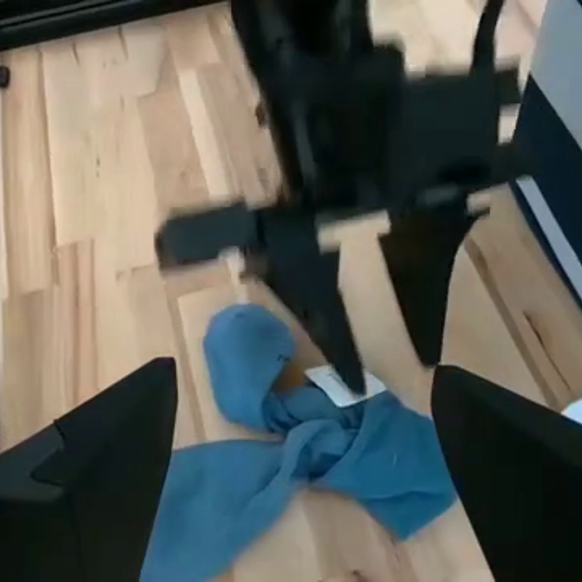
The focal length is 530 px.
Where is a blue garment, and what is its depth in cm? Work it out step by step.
Position in the image: (359, 450)
Endpoints: (203, 444), (446, 507)
Span in pixels = √((446 - 203)² + (507 - 444)²) = 251 px
Physical span ≈ 15.2 cm
Distance = focal length × physical span / span in pixels = 530 × 15.2 / 251 = 32.1 cm
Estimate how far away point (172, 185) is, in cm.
45.3
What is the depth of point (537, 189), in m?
0.383
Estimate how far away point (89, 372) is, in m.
0.375
